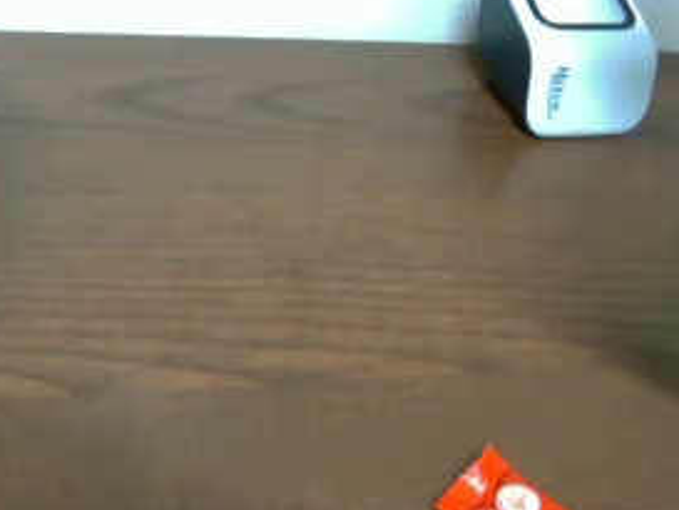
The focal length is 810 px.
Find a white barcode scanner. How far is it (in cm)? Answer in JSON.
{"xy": [565, 36], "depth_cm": 48.2}
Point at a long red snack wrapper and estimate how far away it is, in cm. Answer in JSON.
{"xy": [493, 503], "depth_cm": 28.1}
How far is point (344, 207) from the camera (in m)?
0.430
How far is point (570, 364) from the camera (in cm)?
35.5
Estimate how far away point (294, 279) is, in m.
0.379
